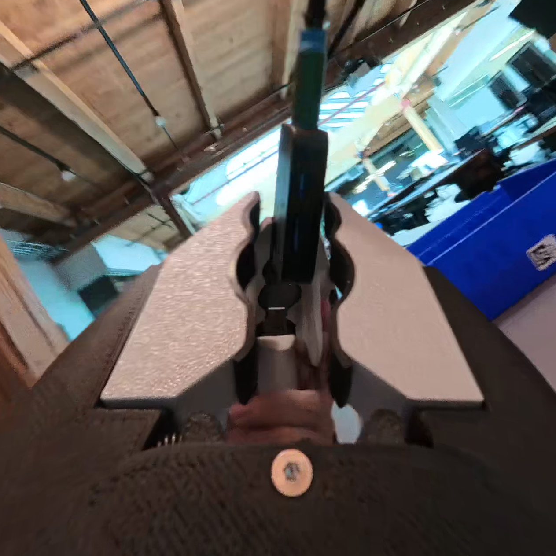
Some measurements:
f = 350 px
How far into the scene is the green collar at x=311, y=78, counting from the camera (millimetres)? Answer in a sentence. Along the camera's viewing axis, the green collar at x=311, y=78 is 111 millimetres out.
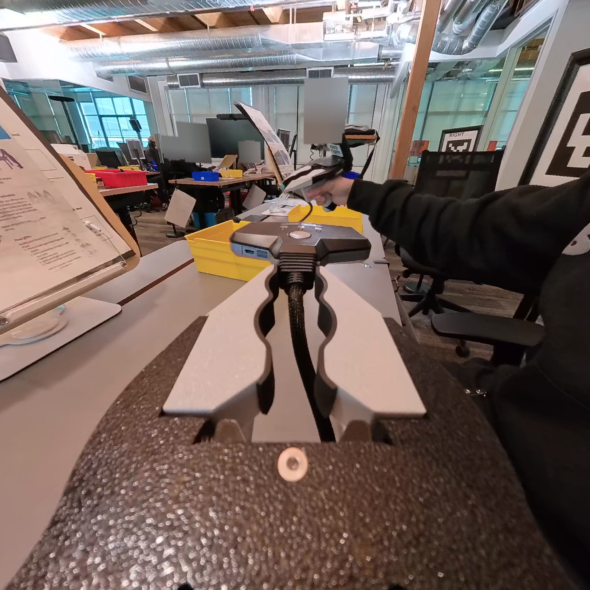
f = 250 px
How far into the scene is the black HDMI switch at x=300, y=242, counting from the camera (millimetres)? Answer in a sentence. Along the camera's viewing axis, the black HDMI switch at x=300, y=242 is 160 millimetres out.
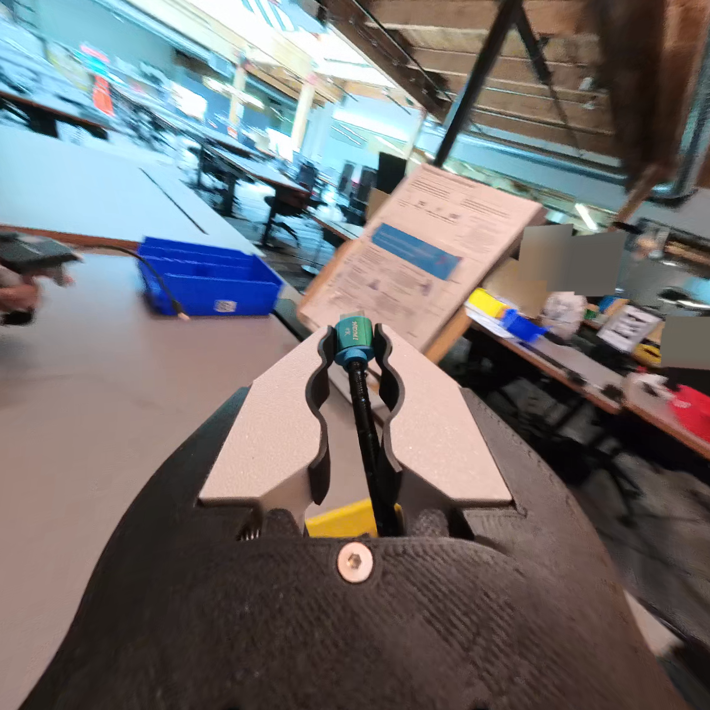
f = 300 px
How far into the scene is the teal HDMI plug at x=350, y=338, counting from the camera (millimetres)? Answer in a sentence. Along the camera's viewing axis, the teal HDMI plug at x=350, y=338 is 138 millimetres out.
